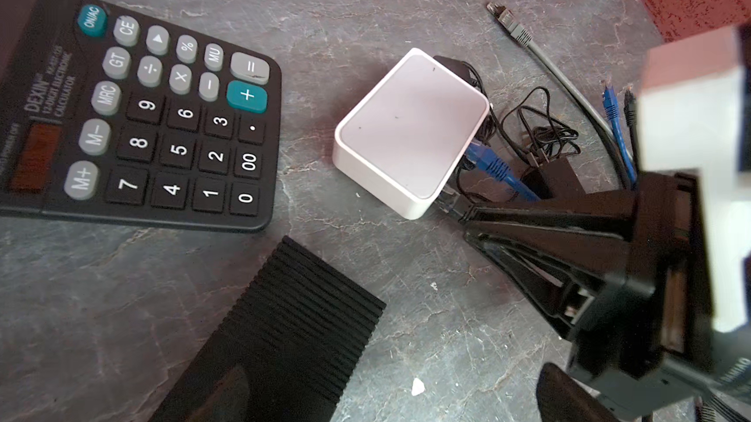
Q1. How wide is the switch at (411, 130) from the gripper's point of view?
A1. 70 mm

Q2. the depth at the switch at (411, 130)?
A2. 185 mm

